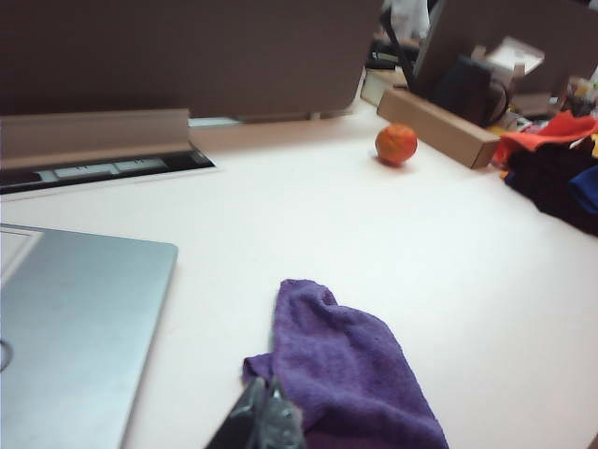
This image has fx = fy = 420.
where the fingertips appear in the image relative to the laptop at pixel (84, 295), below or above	below
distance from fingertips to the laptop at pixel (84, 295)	344 mm
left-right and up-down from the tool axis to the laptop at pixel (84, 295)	left by 192 mm and down by 160 mm
